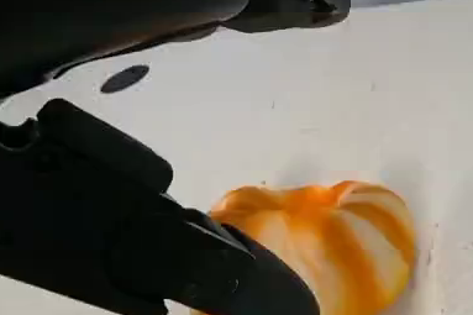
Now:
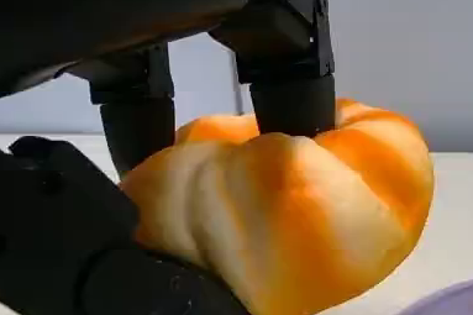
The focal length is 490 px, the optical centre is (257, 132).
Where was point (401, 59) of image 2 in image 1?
out of view
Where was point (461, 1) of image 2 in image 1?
out of view
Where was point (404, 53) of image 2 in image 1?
out of view
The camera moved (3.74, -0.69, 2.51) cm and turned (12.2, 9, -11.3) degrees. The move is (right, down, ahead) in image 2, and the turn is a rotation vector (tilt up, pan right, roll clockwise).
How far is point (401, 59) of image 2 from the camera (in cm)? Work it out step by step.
Same point in image 1: out of view, so can't triangulate
Depth by eye ≈ 41.2 cm
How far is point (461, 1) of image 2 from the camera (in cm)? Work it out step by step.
Same point in image 1: out of view, so can't triangulate
Depth by eye ≈ 38.2 cm
